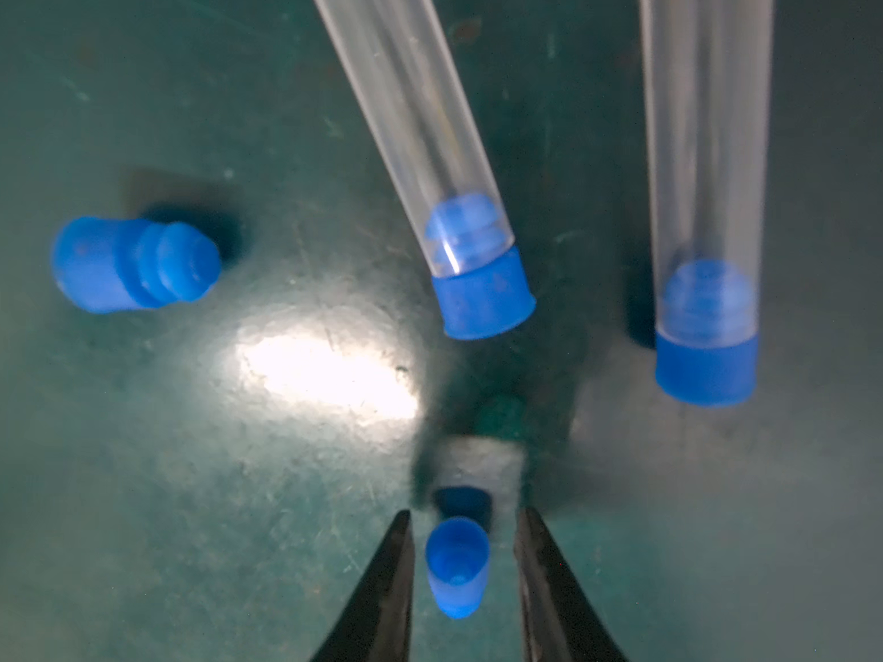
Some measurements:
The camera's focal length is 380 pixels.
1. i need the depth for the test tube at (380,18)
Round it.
6 cm
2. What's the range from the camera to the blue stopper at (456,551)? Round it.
9 cm
